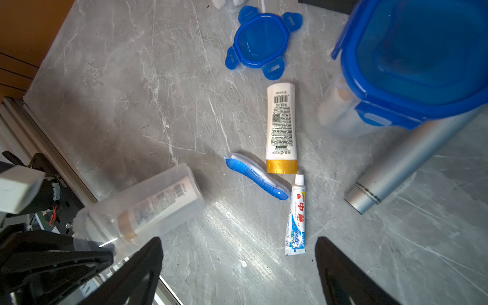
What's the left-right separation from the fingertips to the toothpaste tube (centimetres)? right: 7.6 cm
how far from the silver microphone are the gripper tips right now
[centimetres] 20.6 cm
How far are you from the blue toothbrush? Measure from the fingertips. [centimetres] 15.8 cm
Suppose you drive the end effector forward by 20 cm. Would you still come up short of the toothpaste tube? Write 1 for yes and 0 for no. 0
